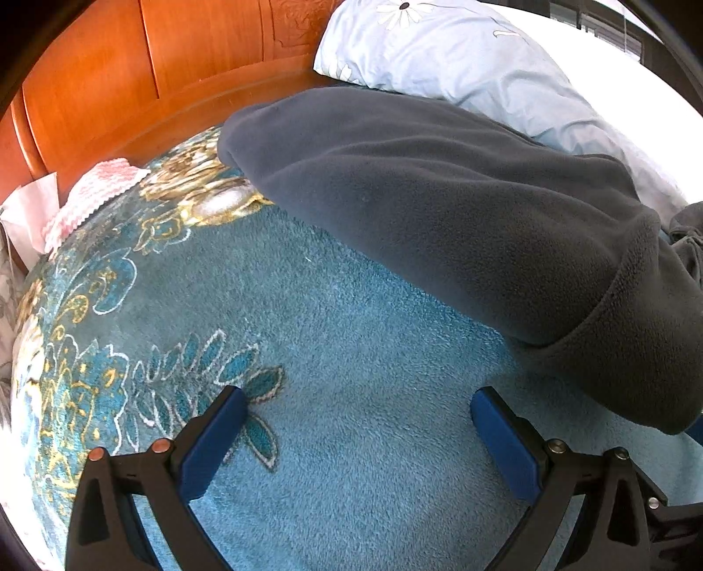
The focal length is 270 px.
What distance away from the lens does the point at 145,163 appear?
1.079 ft

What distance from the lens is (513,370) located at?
100mm

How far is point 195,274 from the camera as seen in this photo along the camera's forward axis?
0.467 ft

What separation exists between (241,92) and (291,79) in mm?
130

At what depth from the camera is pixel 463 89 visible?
0.344m

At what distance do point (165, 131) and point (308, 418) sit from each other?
21.57 inches

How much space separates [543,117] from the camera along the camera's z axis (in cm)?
28.2

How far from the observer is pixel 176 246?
161 millimetres

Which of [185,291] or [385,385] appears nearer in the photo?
[385,385]

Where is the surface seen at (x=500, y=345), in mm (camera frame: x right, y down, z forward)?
(65, 18, 107)

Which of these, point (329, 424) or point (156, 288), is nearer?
point (329, 424)

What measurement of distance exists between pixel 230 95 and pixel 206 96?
0.054 metres

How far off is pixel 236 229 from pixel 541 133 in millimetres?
482

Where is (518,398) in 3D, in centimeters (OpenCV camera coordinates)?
(6.9, 3.9, 9.3)

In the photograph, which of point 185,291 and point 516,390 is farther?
point 185,291

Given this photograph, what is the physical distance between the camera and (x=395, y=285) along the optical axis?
0.130m

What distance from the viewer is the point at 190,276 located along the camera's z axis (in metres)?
0.142
